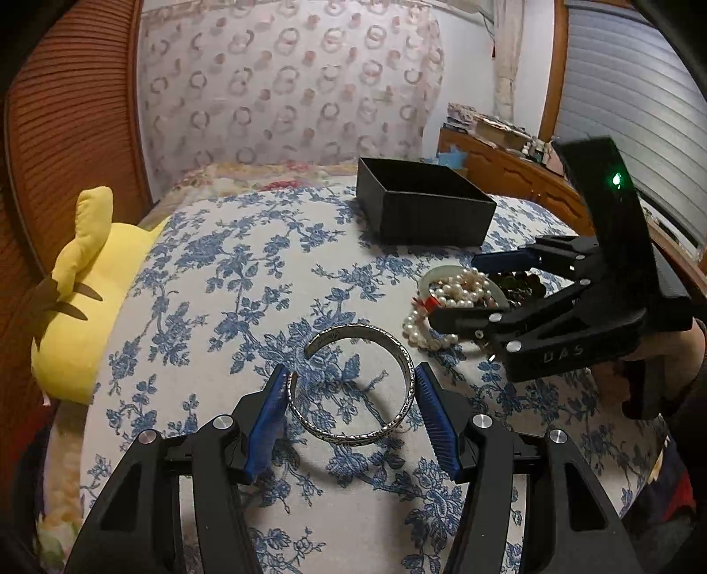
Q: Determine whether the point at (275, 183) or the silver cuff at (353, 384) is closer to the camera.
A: the silver cuff at (353, 384)
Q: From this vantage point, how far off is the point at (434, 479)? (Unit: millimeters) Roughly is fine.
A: 114 mm.
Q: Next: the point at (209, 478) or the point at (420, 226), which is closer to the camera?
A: The nearer one is the point at (209, 478).
